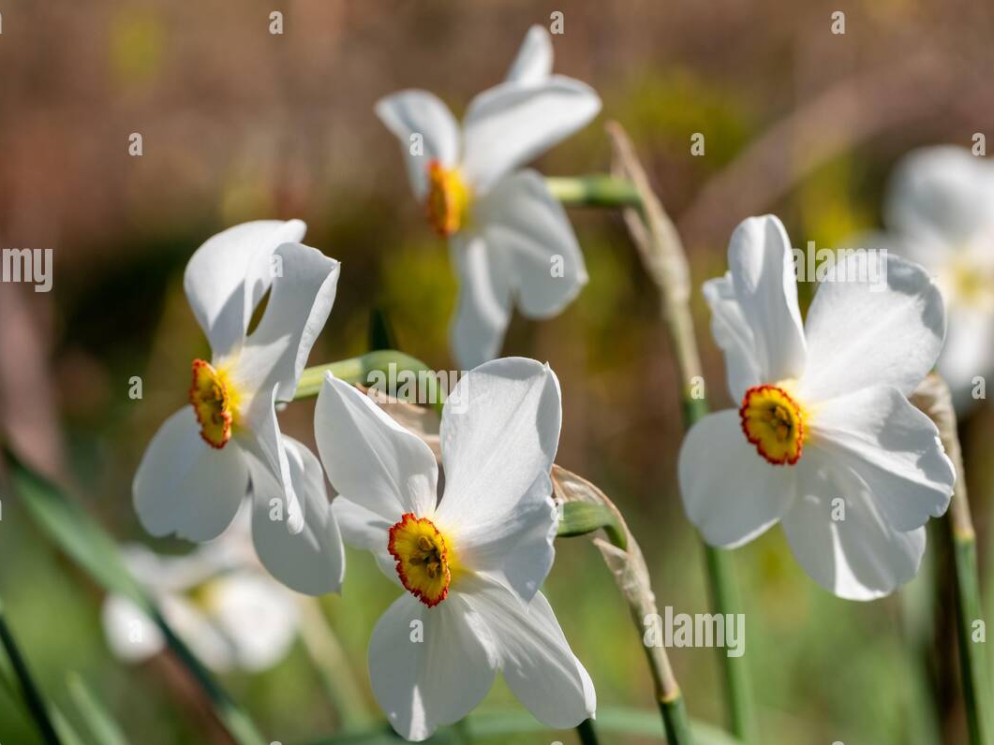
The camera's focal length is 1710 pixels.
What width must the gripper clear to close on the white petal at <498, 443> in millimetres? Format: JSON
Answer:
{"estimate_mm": 18}
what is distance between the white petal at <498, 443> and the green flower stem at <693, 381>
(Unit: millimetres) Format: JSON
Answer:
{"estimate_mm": 70}
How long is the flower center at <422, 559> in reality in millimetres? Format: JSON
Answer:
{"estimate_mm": 15}
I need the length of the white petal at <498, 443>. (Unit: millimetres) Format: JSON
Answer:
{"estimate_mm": 29}
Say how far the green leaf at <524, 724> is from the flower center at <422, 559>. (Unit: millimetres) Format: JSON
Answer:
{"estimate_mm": 66}
